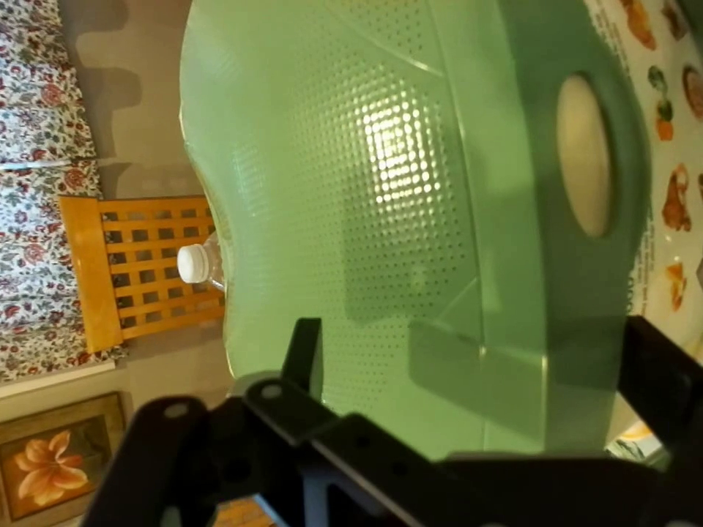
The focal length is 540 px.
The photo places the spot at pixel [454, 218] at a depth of 14.7 cm.
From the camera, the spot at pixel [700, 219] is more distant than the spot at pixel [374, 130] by 3.3 cm.
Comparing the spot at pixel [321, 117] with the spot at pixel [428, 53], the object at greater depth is the spot at pixel [321, 117].
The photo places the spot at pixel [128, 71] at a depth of 169.4 cm.
